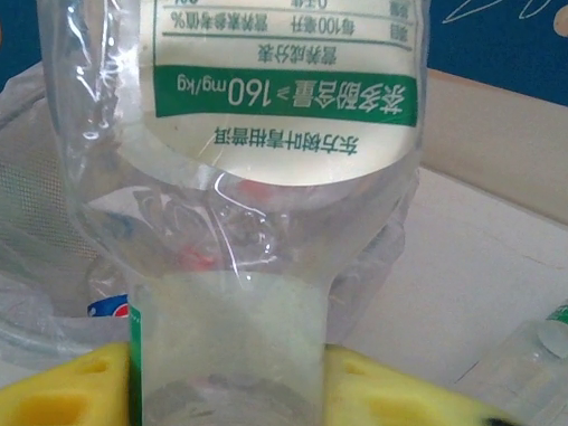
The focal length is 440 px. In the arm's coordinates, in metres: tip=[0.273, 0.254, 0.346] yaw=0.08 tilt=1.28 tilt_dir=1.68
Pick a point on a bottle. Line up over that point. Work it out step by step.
Bottle: at (528, 377)
Spot straight below the gripper: (227, 369)
Gap right in the picture ≈ 0.246 m
Gap up in the picture ≈ 0.144 m
Picture right, in the arm's axes = (cos(yaw), sin(yaw)) = (cos(0.08), sin(0.08)) = (0.997, 0.080)
Picture up, in the arm's axes = (-sin(yaw), cos(yaw)) = (-0.080, 0.997)
Move = gap right * picture right + gap up * picture up = 0.246 * (0.997, 0.080) + 0.144 * (-0.080, 0.997) = (0.234, 0.163) m
Goal = tip + move = (0.273, 0.254) + (0.234, 0.163) = (0.507, 0.417) m
Length of the move = sqrt(0.234^2 + 0.163^2) = 0.285 m
Lined up before moving (within 0.02 m)? 0.285 >= 0.02, so no
